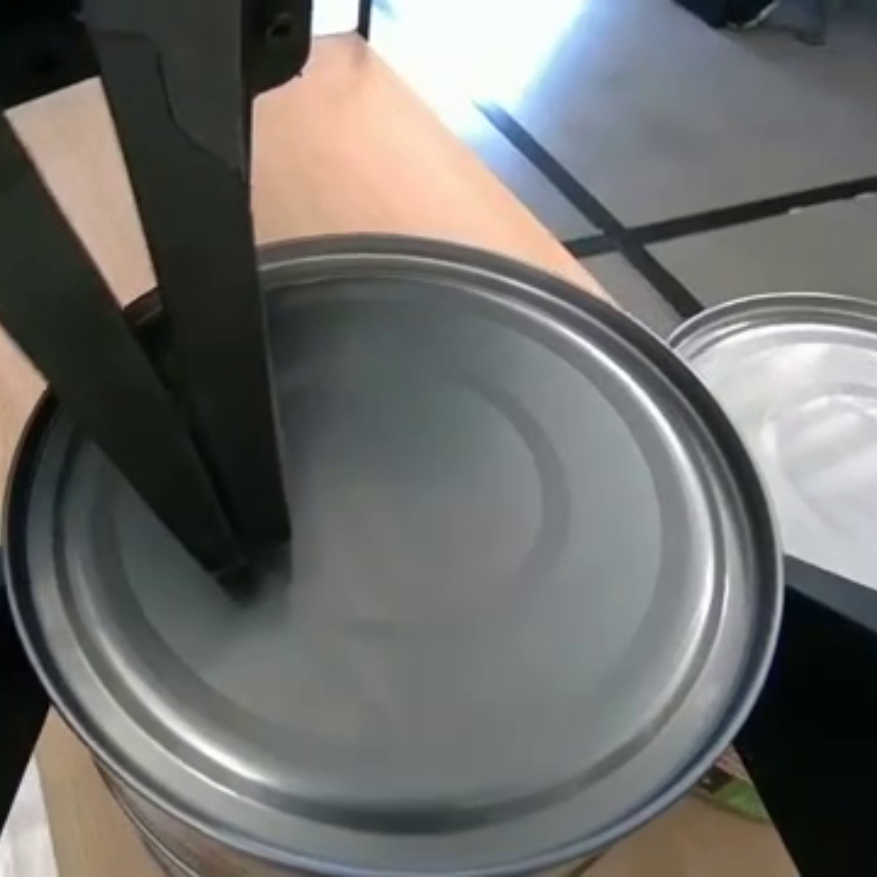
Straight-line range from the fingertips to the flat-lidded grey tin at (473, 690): 1 inch.
